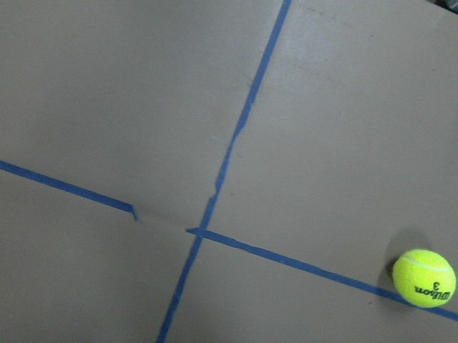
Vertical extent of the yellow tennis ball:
0.064 m
